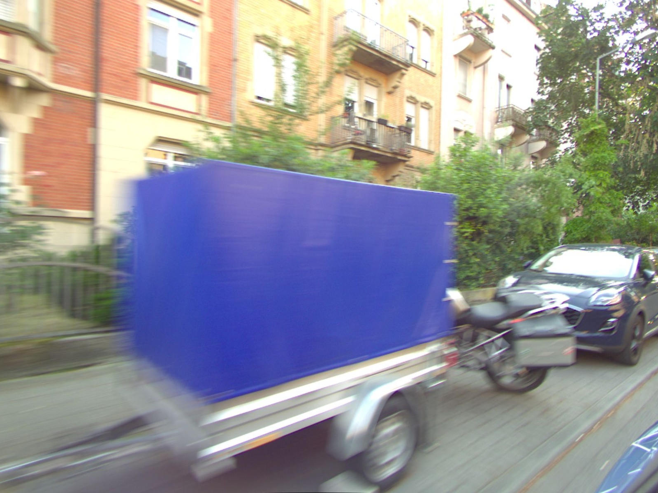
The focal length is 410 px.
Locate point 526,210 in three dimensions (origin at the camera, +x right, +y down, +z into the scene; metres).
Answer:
(5.62, -0.97, 11.77)

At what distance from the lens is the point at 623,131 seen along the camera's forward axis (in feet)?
59.6

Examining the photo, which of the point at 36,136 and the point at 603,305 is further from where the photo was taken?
the point at 36,136

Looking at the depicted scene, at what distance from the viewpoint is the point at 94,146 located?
9532 millimetres

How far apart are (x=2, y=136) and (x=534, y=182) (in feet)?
45.6

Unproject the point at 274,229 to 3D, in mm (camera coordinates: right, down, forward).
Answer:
(-260, -76, 1939)

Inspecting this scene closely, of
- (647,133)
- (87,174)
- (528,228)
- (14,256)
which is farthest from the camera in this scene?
(647,133)

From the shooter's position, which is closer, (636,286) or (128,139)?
(636,286)

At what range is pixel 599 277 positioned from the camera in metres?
5.77

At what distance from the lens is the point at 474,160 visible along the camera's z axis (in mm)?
9765

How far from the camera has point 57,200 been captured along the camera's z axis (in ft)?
29.9

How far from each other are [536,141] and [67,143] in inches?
983

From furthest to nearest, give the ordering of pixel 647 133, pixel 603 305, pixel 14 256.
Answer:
pixel 647 133, pixel 603 305, pixel 14 256

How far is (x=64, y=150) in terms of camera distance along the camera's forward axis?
9.22 m

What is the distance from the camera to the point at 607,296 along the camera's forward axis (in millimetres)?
5335

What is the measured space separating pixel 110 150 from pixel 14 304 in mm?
6817

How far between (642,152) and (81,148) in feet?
65.1

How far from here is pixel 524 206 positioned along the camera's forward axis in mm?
11313

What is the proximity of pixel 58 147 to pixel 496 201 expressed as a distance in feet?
33.1

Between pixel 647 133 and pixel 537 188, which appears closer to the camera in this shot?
pixel 537 188

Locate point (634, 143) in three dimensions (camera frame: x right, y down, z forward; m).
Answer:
(13.31, -4.32, 18.13)

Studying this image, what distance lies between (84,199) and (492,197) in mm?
9600

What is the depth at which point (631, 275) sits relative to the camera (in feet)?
18.7
